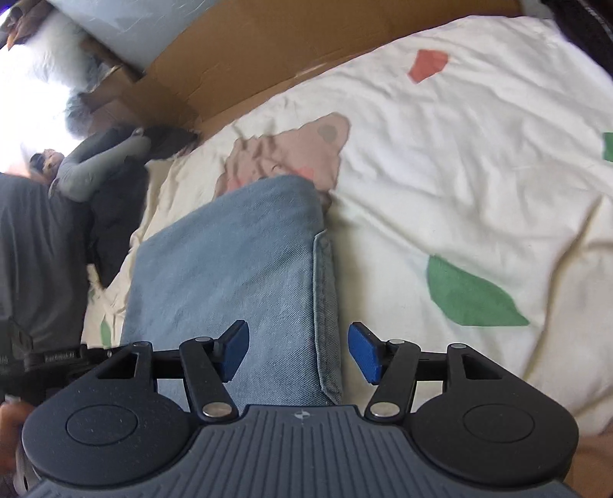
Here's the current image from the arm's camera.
The picture puts the printed cream bedspread at (459, 184) at a depth of 198 millimeters.
The range from the camera to the spot at (402, 390) is 65 millimeters.
The spot at (360, 112) appears at a camera distance of 294 millimeters.
A straight line from the printed cream bedspread at (459, 184) to the spot at (518, 161) would be 59 millimeters long.
From the viewpoint of this photo, the spot at (518, 161) is 173 millimeters away.
Of the two, the spot at (505, 436) and the spot at (282, 297), the farther is the spot at (282, 297).
The range from the camera to the spot at (396, 223) is 217 millimeters.
The direct distance between the spot at (505, 436) and the spot at (375, 253) works out to 182 millimeters.
